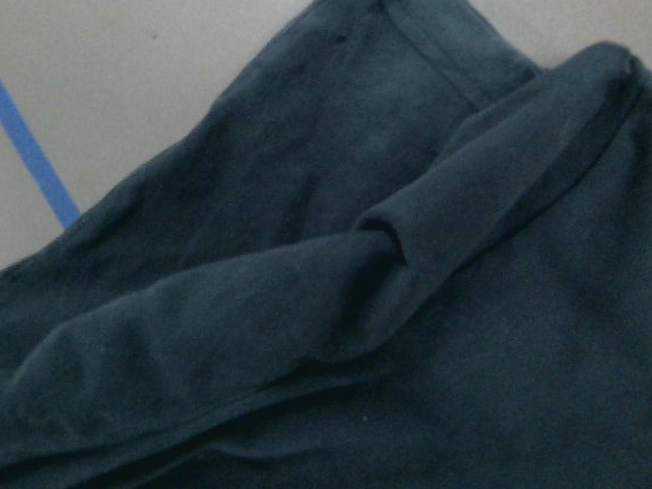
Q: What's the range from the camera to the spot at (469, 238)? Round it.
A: about 18 cm
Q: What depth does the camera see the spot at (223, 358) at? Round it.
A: about 17 cm
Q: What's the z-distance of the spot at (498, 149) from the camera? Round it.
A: about 18 cm
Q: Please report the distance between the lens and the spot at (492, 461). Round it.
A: about 19 cm
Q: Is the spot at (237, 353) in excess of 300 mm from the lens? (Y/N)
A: N
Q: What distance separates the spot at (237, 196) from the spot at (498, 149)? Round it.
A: about 10 cm
